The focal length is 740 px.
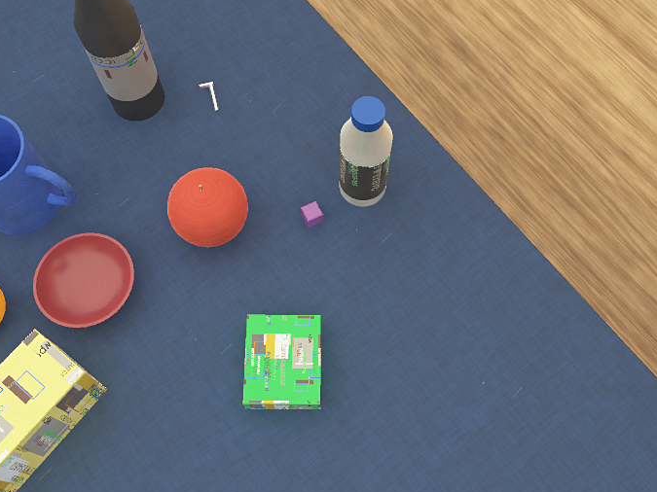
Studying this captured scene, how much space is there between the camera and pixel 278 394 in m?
0.684

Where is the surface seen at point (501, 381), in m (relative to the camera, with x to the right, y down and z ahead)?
(0.165, 0.129, 0.714)

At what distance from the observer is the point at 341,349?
28.63 inches

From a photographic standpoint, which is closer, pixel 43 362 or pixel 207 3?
pixel 43 362

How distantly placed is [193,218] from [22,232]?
20.0 cm

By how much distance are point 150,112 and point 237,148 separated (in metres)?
0.107

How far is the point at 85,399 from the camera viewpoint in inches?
26.85

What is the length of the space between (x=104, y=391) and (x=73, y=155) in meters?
0.269

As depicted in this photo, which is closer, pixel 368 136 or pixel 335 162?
pixel 368 136

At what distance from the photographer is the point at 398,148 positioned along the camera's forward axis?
814 millimetres

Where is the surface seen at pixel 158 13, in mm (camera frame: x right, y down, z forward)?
(-206, -281, 888)

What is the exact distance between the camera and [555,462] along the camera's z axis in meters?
0.686

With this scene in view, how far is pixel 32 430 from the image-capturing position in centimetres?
62.9

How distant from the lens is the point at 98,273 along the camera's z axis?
75.5cm

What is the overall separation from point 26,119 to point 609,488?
711mm

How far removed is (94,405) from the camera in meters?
0.707
